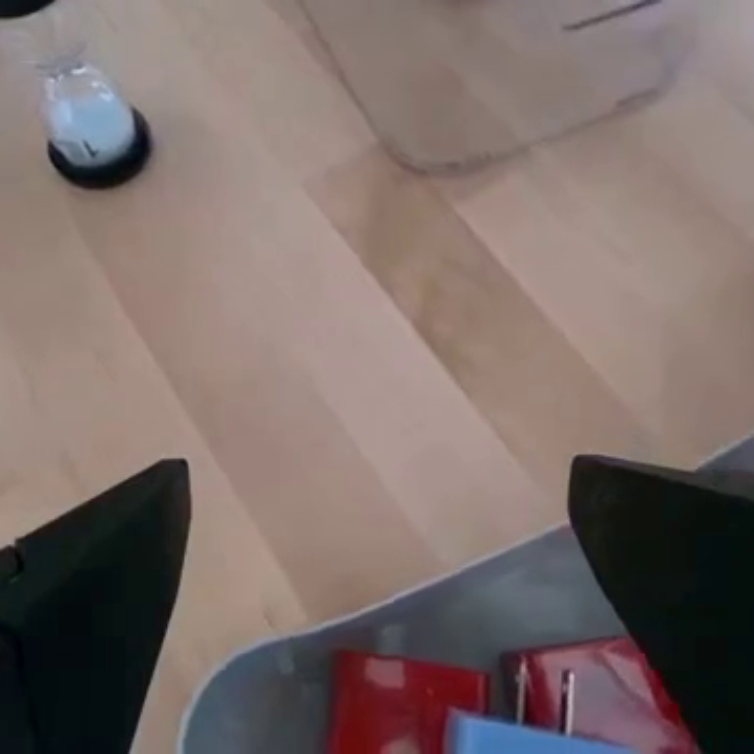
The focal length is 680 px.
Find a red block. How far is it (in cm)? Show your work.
Position in the image: (394, 694)
Edges: (334, 702), (486, 702)
Size in pixels = 486 - 334 = 152 px
Real size ~ 4.3 cm
Distance = focal length * real size / size in pixels = 680 * 4.3 / 152 = 19.2 cm
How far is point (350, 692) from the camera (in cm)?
19.2
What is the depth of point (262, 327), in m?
0.276
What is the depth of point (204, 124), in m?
0.317
